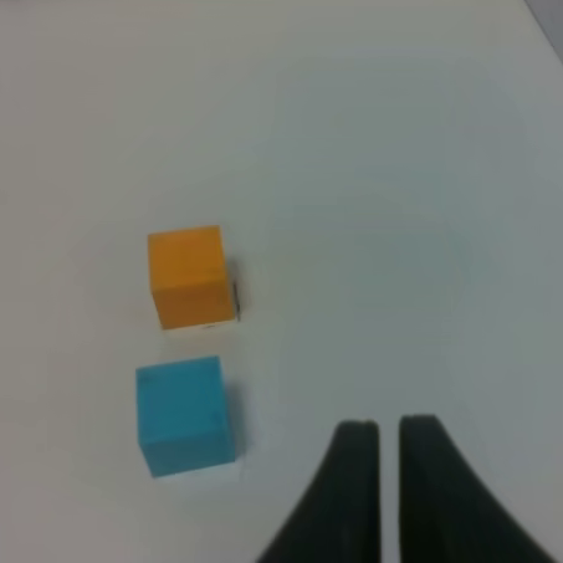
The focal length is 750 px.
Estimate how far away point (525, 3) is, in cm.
67.6
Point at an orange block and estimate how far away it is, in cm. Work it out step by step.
Position in the image: (189, 283)
Edges: (183, 230), (196, 324)
Span in pixels = sqrt((196 - 183)**2 + (324 - 230)**2) = 95 px
Real span ~ 5.4 cm
Depth = focal length * real span / span in pixels = 750 * 5.4 / 95 = 42.6 cm
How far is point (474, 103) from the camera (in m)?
0.58
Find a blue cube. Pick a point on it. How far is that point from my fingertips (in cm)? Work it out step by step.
Where the fingertips would meet: pixel (372, 454), depth ~ 12.0 cm
Blue cube: pixel (182, 404), depth ~ 36.5 cm
Forward = object depth - fingertip depth = 36.5 - 12.0 = 24.5 cm
Right of the fingertips ~ -8.6 cm
Down from the fingertips ~ 3.7 cm
Straight-line distance = sqrt(forward**2 + right**2 + down**2) = sqrt(24.5**2 + (-8.6)**2 + 3.7**2) = 26.2 cm
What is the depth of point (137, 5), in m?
0.65
